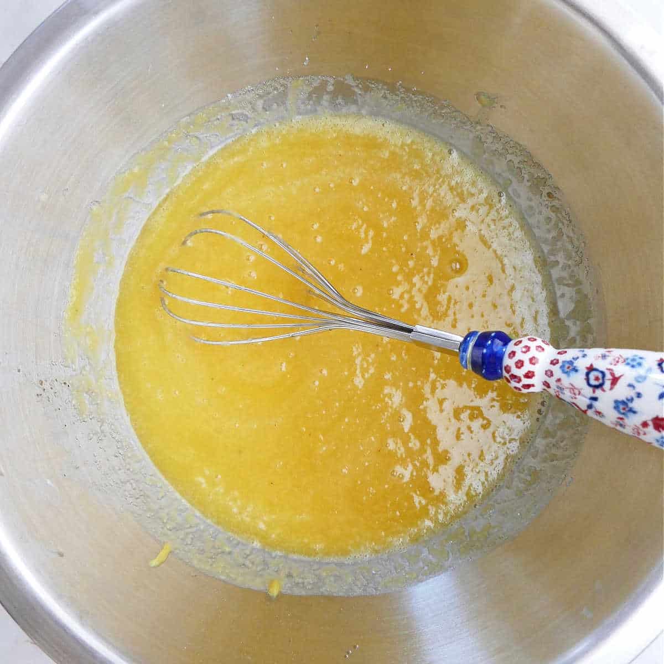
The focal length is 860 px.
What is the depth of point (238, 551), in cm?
39.1
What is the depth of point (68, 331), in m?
0.386
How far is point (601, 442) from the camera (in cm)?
35.6
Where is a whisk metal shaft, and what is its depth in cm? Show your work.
Location: (300, 311)
Edges: (167, 271), (459, 342)
Size in pixels = √((459 − 167)² + (342 − 271)²) = 301 px
True size ≈ 13.0 cm
Distance = focal length × true size / size in pixels = 860 × 13.0 / 301 = 37.1 cm
